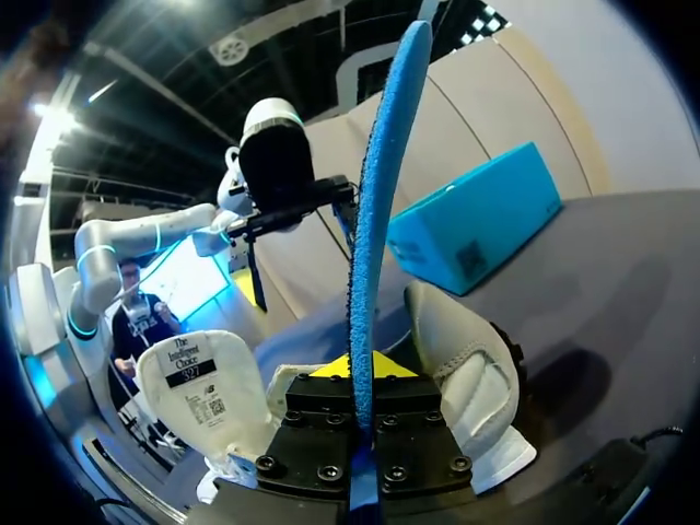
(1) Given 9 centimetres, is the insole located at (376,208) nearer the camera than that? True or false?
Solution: True.
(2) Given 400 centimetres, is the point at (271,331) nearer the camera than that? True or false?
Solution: True.
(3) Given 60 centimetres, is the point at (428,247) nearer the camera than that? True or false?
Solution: True.
